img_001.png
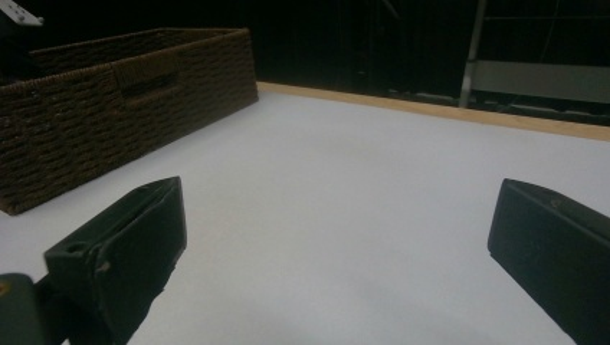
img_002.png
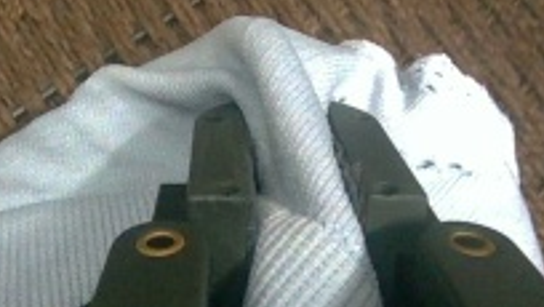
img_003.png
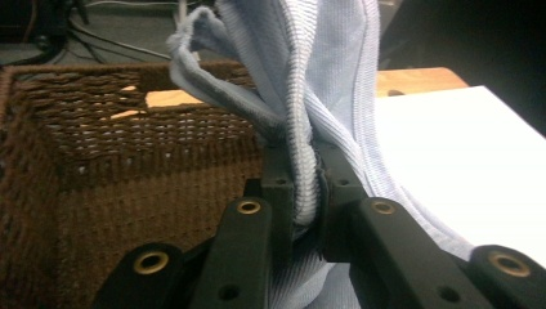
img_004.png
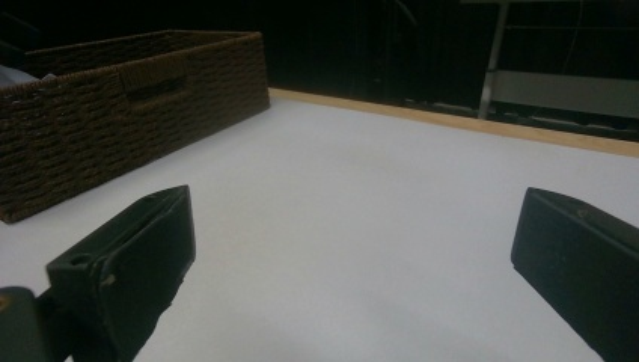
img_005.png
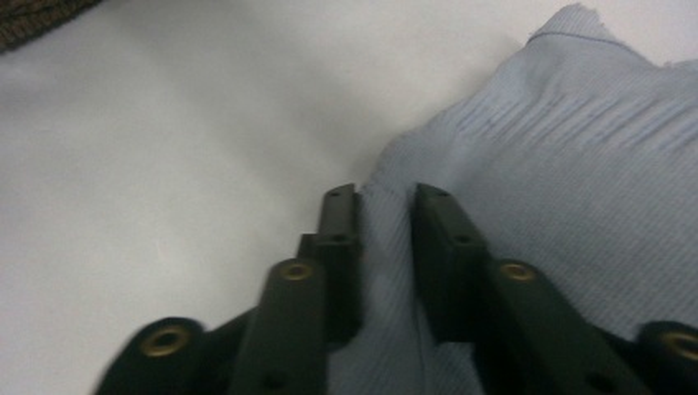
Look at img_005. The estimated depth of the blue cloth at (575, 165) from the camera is 8.7 cm.
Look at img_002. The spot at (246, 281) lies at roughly 8.0 cm from the camera.
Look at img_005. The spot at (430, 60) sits 14.4 cm from the camera.
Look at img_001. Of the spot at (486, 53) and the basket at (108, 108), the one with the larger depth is the spot at (486, 53).
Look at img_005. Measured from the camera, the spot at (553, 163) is 8.9 cm away.
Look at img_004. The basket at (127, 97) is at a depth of 37.0 cm.
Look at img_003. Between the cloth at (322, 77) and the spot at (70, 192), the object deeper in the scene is the spot at (70, 192).
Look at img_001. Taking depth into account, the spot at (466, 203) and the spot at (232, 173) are 24.4 cm apart.
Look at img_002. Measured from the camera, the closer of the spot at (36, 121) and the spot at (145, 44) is the spot at (36, 121).
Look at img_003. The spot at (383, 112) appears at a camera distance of 48.4 cm.
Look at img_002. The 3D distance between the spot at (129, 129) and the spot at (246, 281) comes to 6.9 cm.
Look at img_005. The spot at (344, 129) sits 13.1 cm from the camera.
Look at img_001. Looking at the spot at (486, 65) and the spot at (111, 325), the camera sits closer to the spot at (111, 325).
